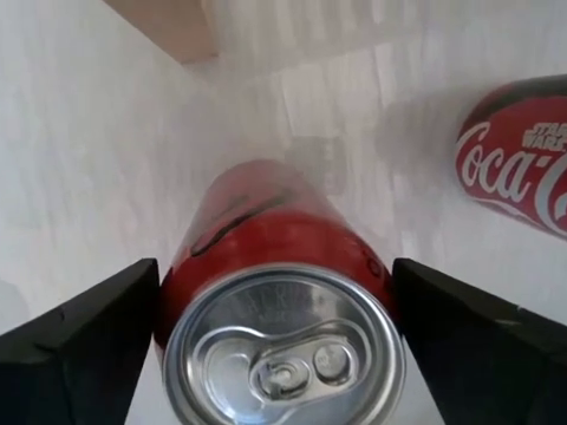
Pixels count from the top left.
The gripper should point straight at the red held can near x=277, y=249. How far must it move in each in-plane direction?
left 0.3 cm, up 1.7 cm
